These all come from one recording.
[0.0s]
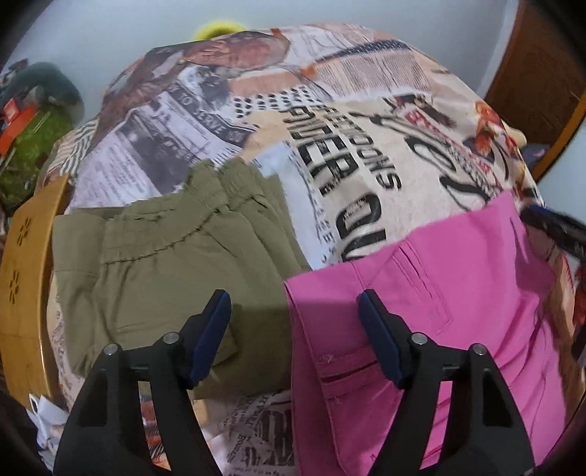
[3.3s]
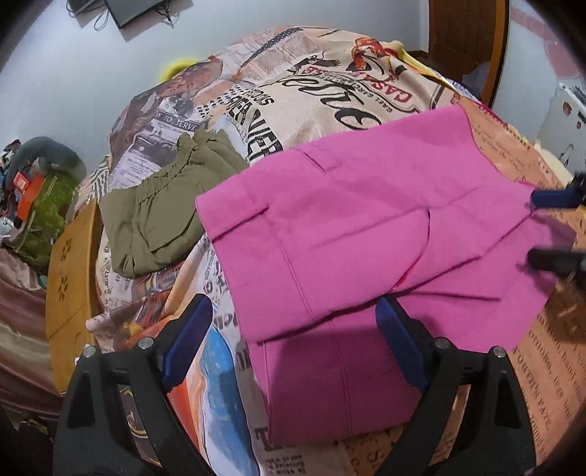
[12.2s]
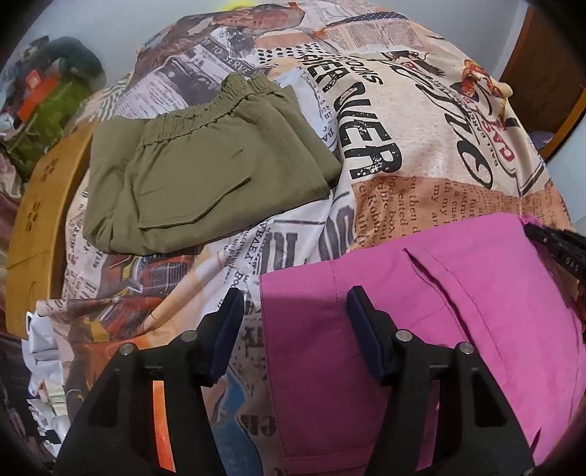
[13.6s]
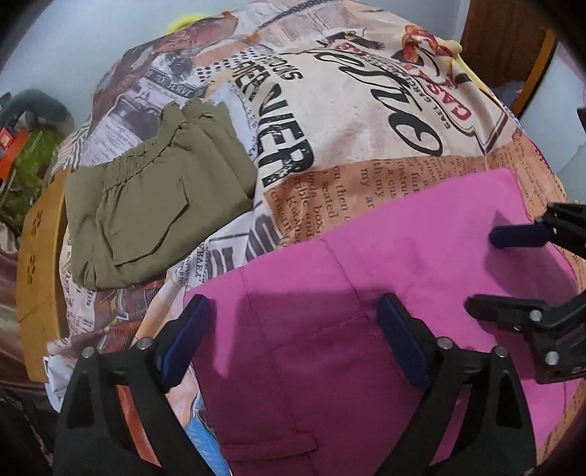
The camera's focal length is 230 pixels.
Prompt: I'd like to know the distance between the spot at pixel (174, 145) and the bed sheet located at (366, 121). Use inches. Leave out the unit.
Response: 8.0

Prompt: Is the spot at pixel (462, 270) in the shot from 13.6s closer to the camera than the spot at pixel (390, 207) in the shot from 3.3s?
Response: yes

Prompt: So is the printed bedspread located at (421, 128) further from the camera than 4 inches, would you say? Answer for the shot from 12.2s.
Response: yes

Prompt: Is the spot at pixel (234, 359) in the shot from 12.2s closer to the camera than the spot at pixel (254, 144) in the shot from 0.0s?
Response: yes

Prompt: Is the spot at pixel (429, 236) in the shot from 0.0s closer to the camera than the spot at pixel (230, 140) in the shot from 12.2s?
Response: yes

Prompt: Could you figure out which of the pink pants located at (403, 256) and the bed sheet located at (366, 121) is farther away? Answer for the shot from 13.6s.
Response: bed sheet

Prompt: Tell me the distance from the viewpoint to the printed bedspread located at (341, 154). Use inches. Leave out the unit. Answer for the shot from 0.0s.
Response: 7.0

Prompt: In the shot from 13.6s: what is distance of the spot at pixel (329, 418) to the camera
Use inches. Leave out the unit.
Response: 2.9

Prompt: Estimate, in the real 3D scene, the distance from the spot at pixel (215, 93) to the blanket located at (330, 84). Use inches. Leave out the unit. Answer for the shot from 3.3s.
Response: 12.2

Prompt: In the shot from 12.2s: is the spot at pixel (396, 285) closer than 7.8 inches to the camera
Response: yes

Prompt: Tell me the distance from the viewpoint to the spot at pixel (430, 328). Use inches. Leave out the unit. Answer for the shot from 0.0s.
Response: 3.9

